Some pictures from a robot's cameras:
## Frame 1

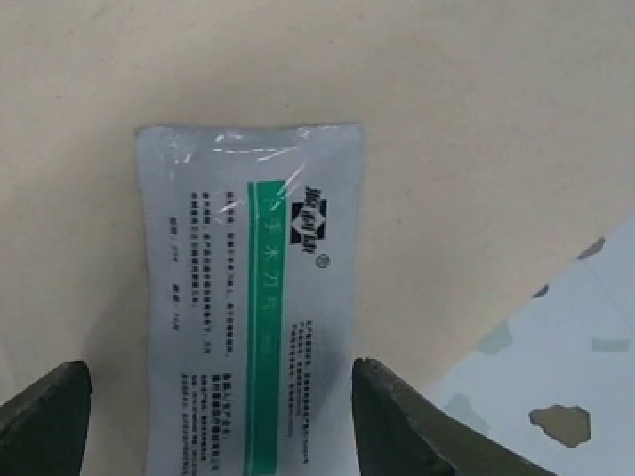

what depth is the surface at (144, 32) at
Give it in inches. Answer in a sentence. The camera is separated from the surface at (144, 32) by 5.3 in.
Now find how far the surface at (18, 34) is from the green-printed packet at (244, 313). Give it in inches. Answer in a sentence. As the crow flies, the green-printed packet at (244, 313) to the surface at (18, 34) is 2.8 in.
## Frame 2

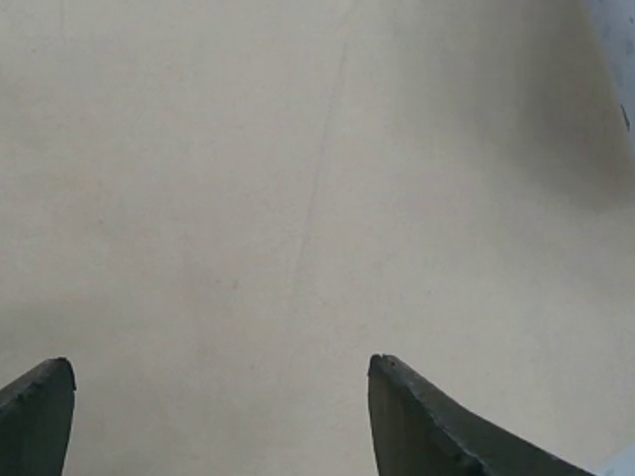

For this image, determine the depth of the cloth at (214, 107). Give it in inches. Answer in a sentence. From the viewpoint of this photo, the cloth at (214, 107) is 10.4 in away.
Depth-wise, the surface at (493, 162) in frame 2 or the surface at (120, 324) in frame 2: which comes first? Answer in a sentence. The nearer to the camera, of the surface at (493, 162) in frame 2 and the surface at (120, 324) in frame 2, is the surface at (120, 324) in frame 2.
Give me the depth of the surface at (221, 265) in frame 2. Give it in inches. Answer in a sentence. The range from the camera to the surface at (221, 265) in frame 2 is 9.9 in.
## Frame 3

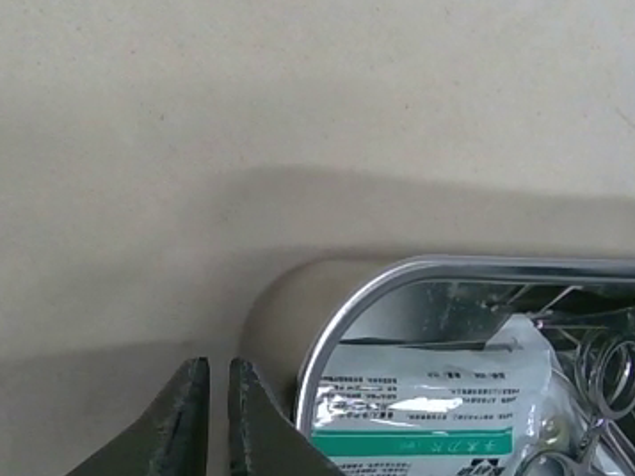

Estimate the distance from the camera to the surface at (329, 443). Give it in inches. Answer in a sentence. The surface at (329, 443) has a depth from the camera of 6.7 in.
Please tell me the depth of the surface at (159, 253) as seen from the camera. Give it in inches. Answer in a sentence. Measured from the camera, the surface at (159, 253) is 6.4 in away.
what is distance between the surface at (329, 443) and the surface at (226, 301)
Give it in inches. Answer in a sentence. The surface at (329, 443) and the surface at (226, 301) are 1.7 in apart.
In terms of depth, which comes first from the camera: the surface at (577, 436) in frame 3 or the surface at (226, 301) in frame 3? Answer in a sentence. Comparing the surface at (577, 436) in frame 3 and the surface at (226, 301) in frame 3, the smaller distance from the camera belongs to the surface at (226, 301) in frame 3.
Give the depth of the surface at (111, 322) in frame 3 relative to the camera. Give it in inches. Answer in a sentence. The scene depth at the surface at (111, 322) in frame 3 is 6.2 in.
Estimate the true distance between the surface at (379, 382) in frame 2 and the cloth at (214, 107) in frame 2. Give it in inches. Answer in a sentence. As the crow flies, the surface at (379, 382) in frame 2 to the cloth at (214, 107) in frame 2 is 6.1 in.
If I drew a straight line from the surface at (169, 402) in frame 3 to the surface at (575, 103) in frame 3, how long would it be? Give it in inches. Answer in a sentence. The straight-line distance between the surface at (169, 402) in frame 3 and the surface at (575, 103) in frame 3 is 6.4 in.
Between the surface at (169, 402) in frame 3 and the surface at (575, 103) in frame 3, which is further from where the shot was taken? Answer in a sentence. Looking at the surface at (575, 103) in frame 3 and the surface at (169, 402) in frame 3, the one further back is the surface at (575, 103) in frame 3.
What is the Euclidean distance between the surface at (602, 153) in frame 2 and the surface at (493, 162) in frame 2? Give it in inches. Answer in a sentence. distance from the surface at (602, 153) in frame 2 to the surface at (493, 162) in frame 2 is roughly 4.3 in
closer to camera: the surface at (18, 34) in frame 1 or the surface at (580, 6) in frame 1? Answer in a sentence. Of the surface at (18, 34) in frame 1 and the surface at (580, 6) in frame 1, the lower depth value goes to the surface at (18, 34) in frame 1.
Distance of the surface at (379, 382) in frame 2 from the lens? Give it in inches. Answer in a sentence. In camera coordinates, the surface at (379, 382) in frame 2 has a depth of 5.5 in.
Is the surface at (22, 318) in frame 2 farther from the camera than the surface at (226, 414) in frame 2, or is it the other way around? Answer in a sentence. In terms of distance to the camera, between the surface at (22, 318) in frame 2 and the surface at (226, 414) in frame 2 the larger belongs to the surface at (226, 414) in frame 2.
